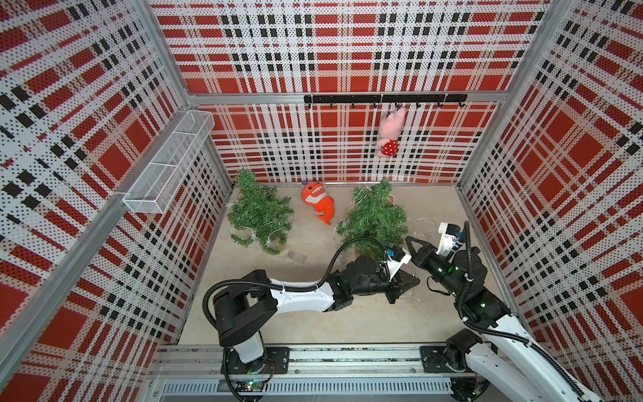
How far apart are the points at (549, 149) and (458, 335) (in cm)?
63.3
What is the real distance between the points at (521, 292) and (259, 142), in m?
1.193
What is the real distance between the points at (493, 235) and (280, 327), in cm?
93.0
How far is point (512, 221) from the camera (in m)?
0.927
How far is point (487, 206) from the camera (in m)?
1.087
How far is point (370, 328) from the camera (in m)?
0.815
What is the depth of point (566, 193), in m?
0.709
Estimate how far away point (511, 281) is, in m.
0.942
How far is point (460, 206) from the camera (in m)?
1.162
